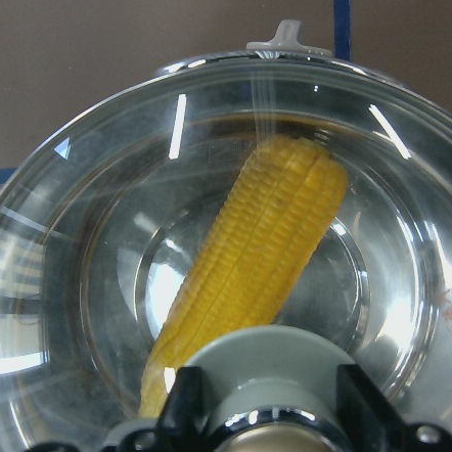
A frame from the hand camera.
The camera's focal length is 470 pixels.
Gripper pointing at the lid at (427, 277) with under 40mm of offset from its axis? no
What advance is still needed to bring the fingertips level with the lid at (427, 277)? 3.4in forward.
